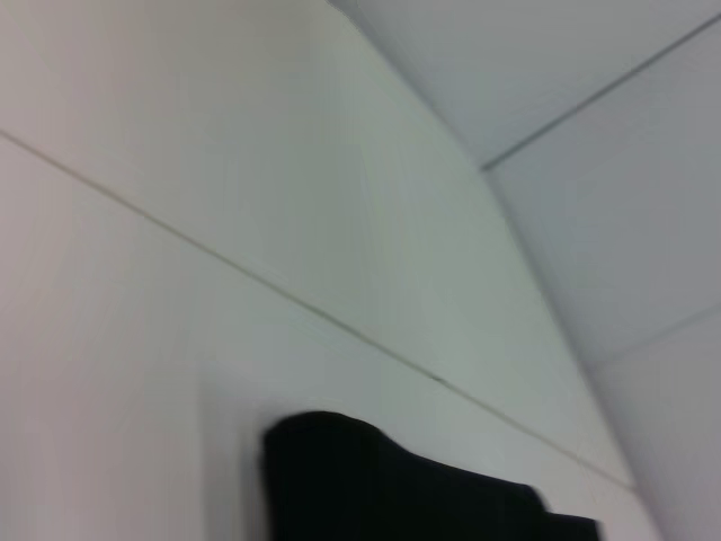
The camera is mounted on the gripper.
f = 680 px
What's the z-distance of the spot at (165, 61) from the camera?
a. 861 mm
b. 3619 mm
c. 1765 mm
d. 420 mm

d

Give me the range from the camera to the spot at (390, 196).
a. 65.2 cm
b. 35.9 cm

a

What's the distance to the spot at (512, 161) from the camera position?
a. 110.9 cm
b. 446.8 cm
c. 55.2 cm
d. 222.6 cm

a

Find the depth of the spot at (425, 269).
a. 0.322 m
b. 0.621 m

b

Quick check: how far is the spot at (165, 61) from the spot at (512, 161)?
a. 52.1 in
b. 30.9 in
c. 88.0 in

b

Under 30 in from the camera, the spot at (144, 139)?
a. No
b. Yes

b

